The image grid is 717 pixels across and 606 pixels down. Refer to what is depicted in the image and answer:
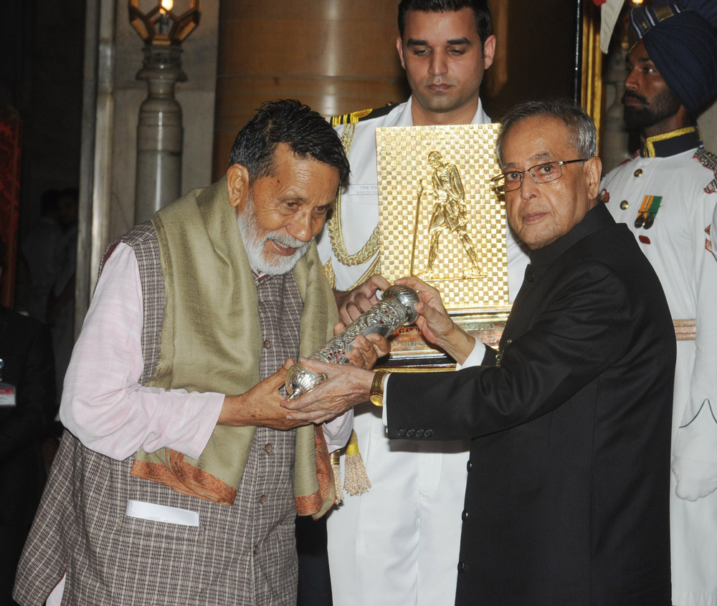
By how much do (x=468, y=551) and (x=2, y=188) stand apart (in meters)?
6.15

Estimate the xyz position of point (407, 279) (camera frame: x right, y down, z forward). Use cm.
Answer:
(16, -8, 294)

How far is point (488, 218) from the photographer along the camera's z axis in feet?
10.3

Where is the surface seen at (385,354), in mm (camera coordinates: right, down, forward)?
(85, 164, 2812)

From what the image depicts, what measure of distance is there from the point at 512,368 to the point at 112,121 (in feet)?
18.9

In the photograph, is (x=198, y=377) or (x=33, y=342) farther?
(x=33, y=342)

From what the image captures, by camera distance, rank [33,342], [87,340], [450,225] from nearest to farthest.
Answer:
[87,340], [450,225], [33,342]

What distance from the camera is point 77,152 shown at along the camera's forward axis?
12.3 meters

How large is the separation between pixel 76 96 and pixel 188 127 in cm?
542

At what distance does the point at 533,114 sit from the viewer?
262 centimetres

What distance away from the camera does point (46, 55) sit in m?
12.0

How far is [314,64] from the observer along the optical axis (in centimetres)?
554

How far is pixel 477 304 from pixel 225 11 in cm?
352

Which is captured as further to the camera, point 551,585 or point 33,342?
point 33,342

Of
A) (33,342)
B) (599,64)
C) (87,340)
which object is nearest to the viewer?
(87,340)

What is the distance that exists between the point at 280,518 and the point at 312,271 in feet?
2.50

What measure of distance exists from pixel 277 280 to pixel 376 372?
0.42m

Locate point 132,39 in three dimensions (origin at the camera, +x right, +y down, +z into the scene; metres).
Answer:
(-1.87, -2.17, 7.36)

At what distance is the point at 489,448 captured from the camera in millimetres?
2580

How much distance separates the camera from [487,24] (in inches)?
136

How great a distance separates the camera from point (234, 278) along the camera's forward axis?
2.49 m

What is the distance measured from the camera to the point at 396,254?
10.3ft

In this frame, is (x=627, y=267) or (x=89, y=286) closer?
(x=627, y=267)
